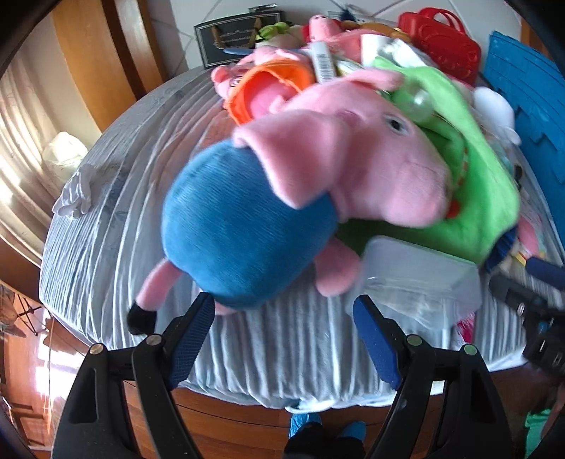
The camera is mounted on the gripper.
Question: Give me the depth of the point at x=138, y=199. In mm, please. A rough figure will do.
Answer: 173

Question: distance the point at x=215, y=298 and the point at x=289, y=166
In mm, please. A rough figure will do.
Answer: 75

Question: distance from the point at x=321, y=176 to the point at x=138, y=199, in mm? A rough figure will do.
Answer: 177

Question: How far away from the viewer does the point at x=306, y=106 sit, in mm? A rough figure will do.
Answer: 98

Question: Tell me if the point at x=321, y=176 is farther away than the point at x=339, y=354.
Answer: Nope

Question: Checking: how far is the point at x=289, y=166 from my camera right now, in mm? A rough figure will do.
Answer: 81

